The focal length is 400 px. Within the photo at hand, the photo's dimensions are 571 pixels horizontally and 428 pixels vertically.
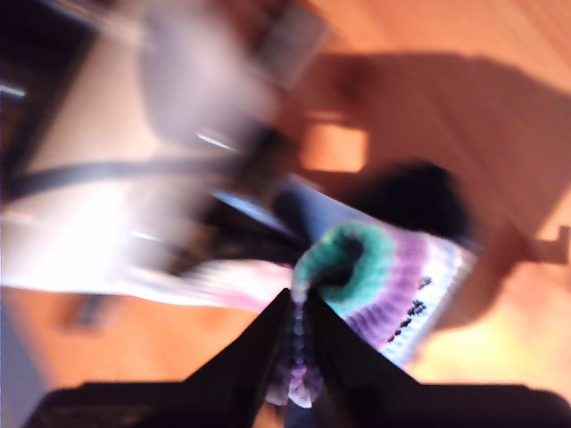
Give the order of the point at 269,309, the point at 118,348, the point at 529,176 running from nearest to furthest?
1. the point at 269,309
2. the point at 529,176
3. the point at 118,348

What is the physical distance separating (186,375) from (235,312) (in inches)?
2.19

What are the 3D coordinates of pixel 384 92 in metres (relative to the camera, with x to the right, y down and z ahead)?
(0.050, -0.066, 0.220)

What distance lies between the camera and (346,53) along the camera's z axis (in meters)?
0.22

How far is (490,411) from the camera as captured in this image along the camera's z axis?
53 millimetres

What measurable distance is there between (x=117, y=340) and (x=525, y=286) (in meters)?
0.25

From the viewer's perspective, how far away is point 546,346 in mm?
205

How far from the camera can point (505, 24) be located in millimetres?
203

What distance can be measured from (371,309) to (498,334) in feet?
0.40

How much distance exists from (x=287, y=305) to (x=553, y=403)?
0.07m

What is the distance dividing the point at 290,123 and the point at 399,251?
0.13m

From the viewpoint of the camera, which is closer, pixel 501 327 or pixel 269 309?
pixel 269 309

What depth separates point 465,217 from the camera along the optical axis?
0.21 m

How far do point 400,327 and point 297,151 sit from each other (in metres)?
0.13

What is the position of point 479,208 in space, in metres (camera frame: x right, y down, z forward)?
(0.097, -0.003, 0.210)

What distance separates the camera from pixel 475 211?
21.1 centimetres

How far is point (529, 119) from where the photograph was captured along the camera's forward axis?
0.20 meters

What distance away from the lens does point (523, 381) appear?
8.19 inches

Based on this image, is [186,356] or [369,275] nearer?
[369,275]

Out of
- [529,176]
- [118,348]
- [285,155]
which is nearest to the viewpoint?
[529,176]

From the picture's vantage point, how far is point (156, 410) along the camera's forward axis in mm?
53

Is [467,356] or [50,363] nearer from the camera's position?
[467,356]

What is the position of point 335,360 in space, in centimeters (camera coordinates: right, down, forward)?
(0.9, 3.1, 8.5)
